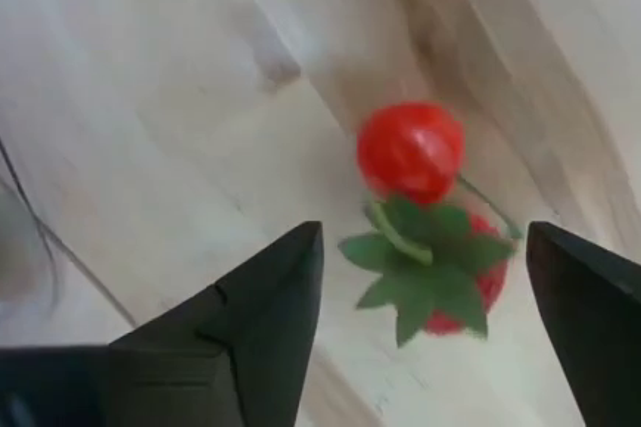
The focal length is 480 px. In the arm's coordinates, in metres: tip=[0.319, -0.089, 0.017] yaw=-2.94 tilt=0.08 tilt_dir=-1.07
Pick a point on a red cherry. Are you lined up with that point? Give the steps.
Red cherry: at (410, 149)
Spot straight below the gripper: (437, 230)
Error right in the image ≈ -0.007 m
Error up in the image ≈ 0.021 m
Image right, in the arm's axes = (cos(yaw), sin(yaw)) = (cos(-2.94), sin(-2.94)) = (-0.980, -0.200)
Image up, in the arm's axes = (-sin(yaw), cos(yaw)) = (0.200, -0.980)
Move = error right * image right + error up * image up = -0.007 * (-0.980, -0.200) + 0.021 * (0.200, -0.980) = (0.011, -0.019) m
New position = tip + move = (0.319, -0.089) + (0.011, -0.019) = (0.330, -0.108) m
Length of the move = sqrt(0.011^2 + (-0.019)^2) = 0.022 m
Lined up (within 0.02 m)? 0.022 >= 0.02, so no
